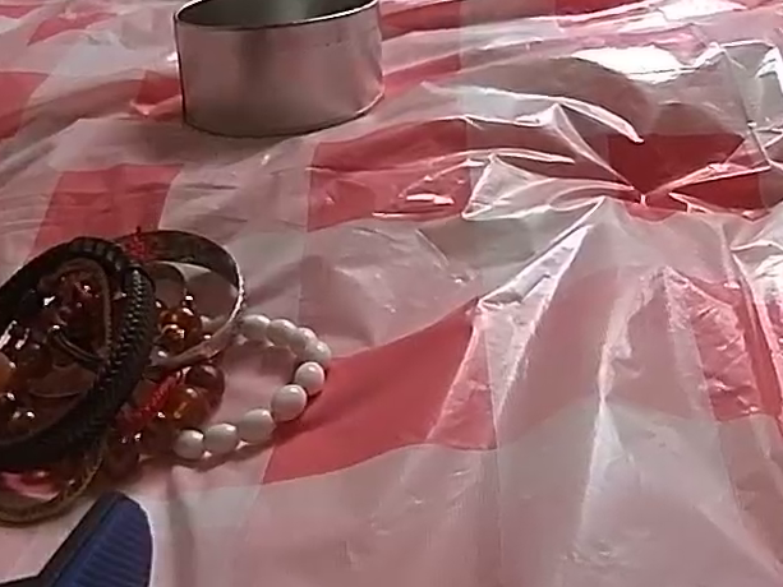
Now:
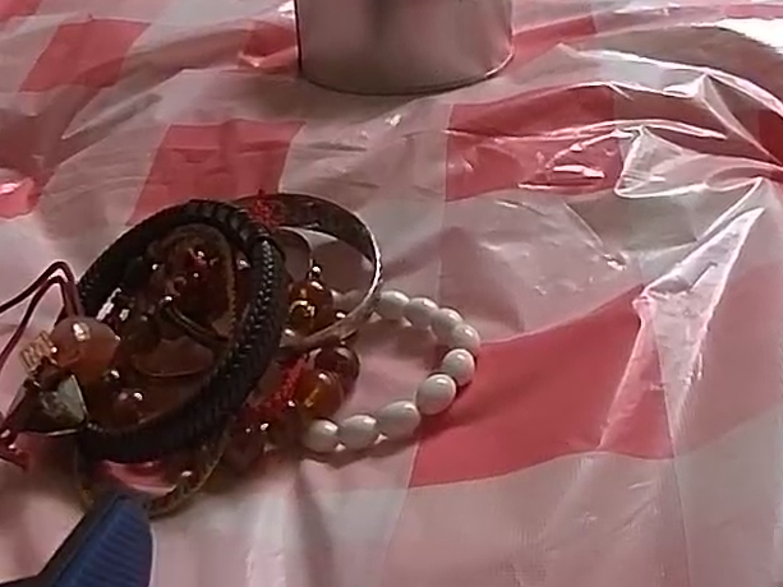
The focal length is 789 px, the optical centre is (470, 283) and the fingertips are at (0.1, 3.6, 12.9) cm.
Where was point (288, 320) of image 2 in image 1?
[159, 341]
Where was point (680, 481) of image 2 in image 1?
[499, 467]
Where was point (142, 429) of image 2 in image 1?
[29, 440]
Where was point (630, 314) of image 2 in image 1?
[464, 324]
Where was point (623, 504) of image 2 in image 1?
[447, 489]
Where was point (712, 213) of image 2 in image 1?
[552, 231]
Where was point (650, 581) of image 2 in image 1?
[469, 553]
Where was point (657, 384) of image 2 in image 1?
[484, 384]
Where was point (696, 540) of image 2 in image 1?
[509, 516]
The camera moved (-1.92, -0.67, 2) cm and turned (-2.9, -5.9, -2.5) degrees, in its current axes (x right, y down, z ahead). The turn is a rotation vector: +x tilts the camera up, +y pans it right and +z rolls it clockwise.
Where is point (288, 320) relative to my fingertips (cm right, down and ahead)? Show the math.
Match in image 1: (159, 341)
Lens distortion: too large to triangulate
Estimated depth ≈ 19.7 cm
Right of the camera = (x - centre x) · depth / focal length = (288 - 470) · 19.7 / 789 = -4.5 cm
Down from the camera = (y - centre y) · depth / focal length = (320 - 283) · 19.7 / 789 = 0.9 cm
From the fingertips = (right, down, depth) - fingertips = (-4.5, 0.9, 19.7) - (0.1, 3.6, 12.9) = (-4.6, -2.7, 6.8) cm
Would the fingertips close on that exact spot? no
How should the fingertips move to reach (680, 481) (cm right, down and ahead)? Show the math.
Match in image 1: (499, 467)
Lens distortion: too large to triangulate
Estimated depth ≈ 14.4 cm
Right of the camera ≈ 4.0 cm
Down from the camera ≈ 3.8 cm
From the fingertips = (right, down, depth) - fingertips = (4.0, 3.8, 14.4) - (0.1, 3.6, 12.9) = (3.9, 0.2, 1.5) cm
Would the fingertips close on that exact spot? maybe
